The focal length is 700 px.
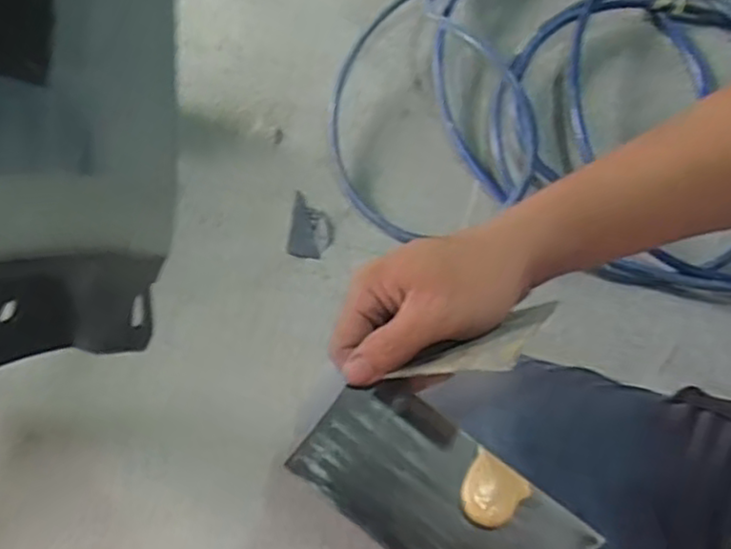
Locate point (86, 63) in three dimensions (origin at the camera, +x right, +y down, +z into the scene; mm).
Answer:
(-88, -67, 211)

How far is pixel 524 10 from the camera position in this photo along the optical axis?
1.175 metres

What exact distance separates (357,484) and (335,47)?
0.834 meters

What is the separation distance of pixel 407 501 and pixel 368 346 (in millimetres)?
83

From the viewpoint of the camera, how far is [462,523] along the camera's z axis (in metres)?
0.376

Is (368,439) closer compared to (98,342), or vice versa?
(98,342)

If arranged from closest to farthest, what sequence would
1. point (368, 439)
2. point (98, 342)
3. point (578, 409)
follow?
point (98, 342)
point (368, 439)
point (578, 409)

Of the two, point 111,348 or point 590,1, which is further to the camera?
point 590,1

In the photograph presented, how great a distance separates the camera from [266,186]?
3.070ft

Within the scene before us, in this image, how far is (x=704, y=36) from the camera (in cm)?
117.2

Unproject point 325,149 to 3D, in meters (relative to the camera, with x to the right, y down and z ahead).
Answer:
(-0.060, -0.171, 0.974)

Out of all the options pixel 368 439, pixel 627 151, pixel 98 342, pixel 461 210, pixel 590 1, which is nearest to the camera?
pixel 98 342

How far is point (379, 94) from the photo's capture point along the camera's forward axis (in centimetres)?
101.4

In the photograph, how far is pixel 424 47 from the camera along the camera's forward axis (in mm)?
1026

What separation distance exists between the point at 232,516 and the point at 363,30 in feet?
2.353

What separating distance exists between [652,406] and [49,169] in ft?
1.691

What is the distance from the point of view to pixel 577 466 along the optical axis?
522mm

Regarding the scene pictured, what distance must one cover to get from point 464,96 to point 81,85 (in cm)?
85.5

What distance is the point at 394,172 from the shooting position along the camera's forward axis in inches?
38.64

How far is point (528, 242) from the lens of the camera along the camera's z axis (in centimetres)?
40.8

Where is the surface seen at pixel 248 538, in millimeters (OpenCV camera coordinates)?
(-138, 307, 797)

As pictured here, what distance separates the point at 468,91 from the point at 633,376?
42.4cm

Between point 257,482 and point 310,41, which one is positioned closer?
point 257,482
